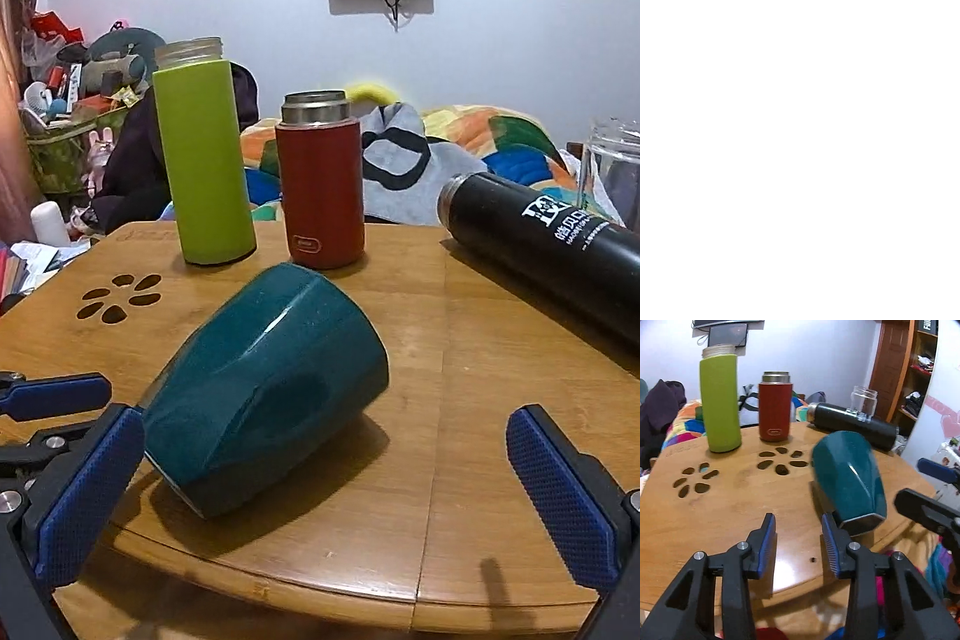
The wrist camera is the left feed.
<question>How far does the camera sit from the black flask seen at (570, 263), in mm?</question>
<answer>About 229 mm</answer>
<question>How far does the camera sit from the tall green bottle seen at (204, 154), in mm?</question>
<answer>About 305 mm</answer>
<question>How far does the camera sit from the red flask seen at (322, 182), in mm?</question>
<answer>About 290 mm</answer>
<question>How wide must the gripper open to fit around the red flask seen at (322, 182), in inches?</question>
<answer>About 2 in</answer>
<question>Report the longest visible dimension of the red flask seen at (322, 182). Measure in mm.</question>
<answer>About 129 mm</answer>
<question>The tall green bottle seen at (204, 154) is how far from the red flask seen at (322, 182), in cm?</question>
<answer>About 9 cm</answer>
